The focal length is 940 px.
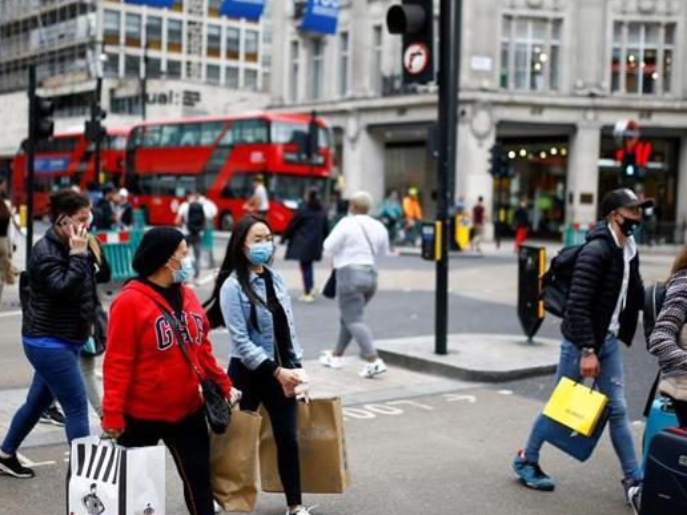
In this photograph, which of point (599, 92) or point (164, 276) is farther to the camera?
point (599, 92)

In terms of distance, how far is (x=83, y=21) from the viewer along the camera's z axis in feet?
227

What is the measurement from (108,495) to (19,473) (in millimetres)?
2428

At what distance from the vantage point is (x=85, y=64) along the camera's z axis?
6914 cm

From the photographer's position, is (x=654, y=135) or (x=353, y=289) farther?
(x=654, y=135)

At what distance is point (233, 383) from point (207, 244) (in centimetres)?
1682

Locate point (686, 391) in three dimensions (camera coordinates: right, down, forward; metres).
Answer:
(1.77, 0.69, 4.82)

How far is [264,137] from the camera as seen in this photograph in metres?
33.5

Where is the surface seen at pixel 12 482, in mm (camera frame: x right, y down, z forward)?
(-2041, 1389, 5874)

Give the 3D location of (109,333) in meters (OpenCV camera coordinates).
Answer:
(-1.03, 0.33, 4.19)

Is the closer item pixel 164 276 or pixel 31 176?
pixel 164 276

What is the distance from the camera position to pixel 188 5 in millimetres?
75451

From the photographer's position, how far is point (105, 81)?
6423cm

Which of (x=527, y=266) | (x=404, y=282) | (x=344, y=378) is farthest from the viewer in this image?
(x=404, y=282)

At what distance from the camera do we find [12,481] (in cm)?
590

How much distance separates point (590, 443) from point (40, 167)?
44798 millimetres

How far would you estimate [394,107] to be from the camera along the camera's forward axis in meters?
42.1

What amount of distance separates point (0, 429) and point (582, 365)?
14.3 ft

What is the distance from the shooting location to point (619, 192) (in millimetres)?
5651

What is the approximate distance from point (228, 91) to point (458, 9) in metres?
41.9

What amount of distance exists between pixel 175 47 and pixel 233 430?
243 feet

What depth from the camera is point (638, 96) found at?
40139 mm

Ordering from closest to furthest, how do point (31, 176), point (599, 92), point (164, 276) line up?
point (164, 276), point (31, 176), point (599, 92)
